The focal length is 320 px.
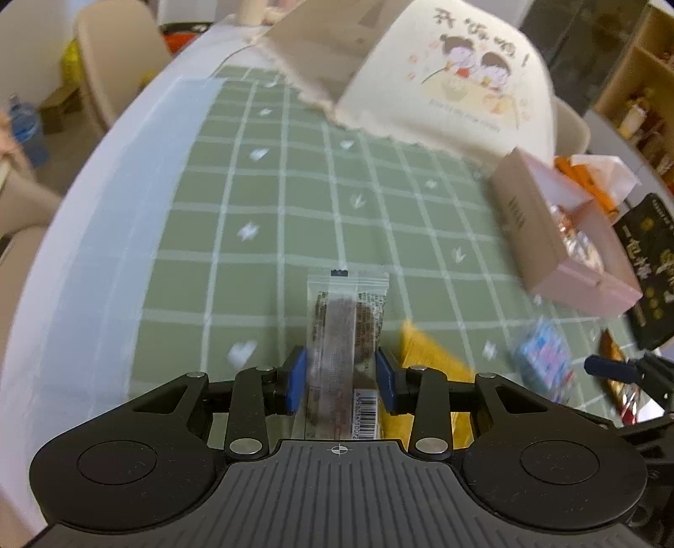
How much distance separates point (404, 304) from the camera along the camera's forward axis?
0.768ft

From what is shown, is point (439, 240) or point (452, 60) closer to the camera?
point (439, 240)

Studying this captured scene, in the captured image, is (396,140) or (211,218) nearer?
(211,218)

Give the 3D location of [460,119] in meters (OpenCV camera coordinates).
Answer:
(0.173, -0.224, 0.378)

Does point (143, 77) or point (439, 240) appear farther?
point (143, 77)

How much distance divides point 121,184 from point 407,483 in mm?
296

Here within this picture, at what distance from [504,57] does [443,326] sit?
16.75 inches

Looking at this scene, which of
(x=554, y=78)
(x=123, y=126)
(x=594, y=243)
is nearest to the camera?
(x=123, y=126)

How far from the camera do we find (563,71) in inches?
41.49

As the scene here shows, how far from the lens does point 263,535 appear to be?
0.123 feet

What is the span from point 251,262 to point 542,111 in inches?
19.25

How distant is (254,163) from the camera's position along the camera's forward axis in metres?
0.28

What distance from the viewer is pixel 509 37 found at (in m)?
0.33

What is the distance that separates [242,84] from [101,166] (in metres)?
0.24

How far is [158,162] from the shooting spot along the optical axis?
0.25m

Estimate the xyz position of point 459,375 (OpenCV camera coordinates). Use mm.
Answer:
(79, 62, 186)

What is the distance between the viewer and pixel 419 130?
1.260 ft

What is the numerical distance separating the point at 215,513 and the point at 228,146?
309 mm

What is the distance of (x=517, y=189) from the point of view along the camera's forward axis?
327 mm

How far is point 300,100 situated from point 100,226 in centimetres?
29.8

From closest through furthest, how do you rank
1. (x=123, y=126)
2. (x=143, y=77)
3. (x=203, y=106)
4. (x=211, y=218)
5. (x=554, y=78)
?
(x=211, y=218), (x=123, y=126), (x=203, y=106), (x=143, y=77), (x=554, y=78)

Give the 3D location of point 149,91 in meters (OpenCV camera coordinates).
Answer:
(-0.258, -0.258, 0.319)

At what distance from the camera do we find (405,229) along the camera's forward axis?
0.28m
